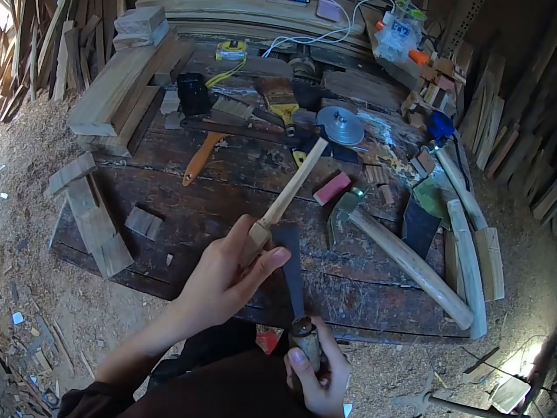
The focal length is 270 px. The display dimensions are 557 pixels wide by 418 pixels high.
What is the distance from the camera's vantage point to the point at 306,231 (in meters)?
0.398

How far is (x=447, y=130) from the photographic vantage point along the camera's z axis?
0.476m

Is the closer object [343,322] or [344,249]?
[343,322]

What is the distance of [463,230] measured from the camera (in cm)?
40.1

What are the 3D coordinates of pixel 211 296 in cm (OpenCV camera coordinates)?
(-6.0, 8.0, 23.0)

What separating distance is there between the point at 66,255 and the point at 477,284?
0.697m

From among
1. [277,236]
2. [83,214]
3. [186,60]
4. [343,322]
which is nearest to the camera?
[277,236]

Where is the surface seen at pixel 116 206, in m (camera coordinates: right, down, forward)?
(-0.246, -0.006, 0.351)

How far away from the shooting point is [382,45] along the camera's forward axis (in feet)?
1.972

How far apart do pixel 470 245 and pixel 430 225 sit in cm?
9.0

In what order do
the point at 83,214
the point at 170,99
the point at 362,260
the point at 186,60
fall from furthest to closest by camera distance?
the point at 186,60, the point at 170,99, the point at 362,260, the point at 83,214

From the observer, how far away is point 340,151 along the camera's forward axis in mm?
444

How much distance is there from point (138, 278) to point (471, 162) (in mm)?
2408

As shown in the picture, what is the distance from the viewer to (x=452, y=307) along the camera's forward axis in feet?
1.117

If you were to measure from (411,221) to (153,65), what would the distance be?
563mm

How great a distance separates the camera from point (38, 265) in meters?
0.974

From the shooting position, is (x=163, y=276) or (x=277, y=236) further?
(x=163, y=276)

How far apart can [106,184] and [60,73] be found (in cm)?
183.9

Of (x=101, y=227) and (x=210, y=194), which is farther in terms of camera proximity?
(x=210, y=194)

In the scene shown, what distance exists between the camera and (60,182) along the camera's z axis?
29.0 cm

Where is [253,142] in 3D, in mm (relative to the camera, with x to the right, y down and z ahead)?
(-40, -113, 440)

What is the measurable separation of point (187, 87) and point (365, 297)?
19.18 inches

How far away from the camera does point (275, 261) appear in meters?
0.235
